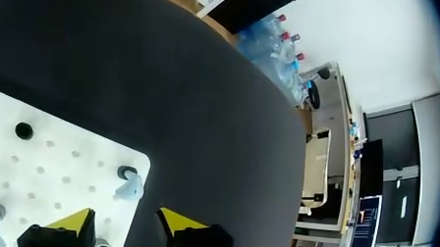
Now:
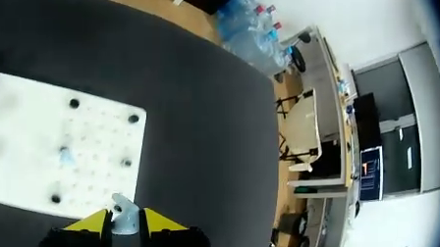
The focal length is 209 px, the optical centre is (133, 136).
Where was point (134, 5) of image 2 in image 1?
hidden
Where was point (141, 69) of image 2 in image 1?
[156, 83]
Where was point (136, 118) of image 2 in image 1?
[131, 171]
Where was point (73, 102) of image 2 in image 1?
[22, 128]
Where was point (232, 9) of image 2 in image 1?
[256, 32]
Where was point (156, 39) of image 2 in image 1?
[184, 41]
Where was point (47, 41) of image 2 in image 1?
[11, 17]
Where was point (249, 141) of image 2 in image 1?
[276, 202]
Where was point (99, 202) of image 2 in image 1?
out of view
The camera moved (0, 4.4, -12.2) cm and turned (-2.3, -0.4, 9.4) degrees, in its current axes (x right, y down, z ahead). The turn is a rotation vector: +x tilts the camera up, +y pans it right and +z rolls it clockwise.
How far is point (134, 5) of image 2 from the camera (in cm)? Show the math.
Match in image 1: hidden, so can't triangulate
Depth by eye ≈ 124.7 cm
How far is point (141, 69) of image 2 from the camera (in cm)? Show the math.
Match in image 1: (156, 83)
Lens distortion: small
With the camera's turn undone = (156, 83) rotated by (2.3, 0.4, -9.4) degrees = (148, 71)
Parallax in x = 148 - 141 = 7 px, too small to triangulate
Depth by eye ≈ 30.5 cm
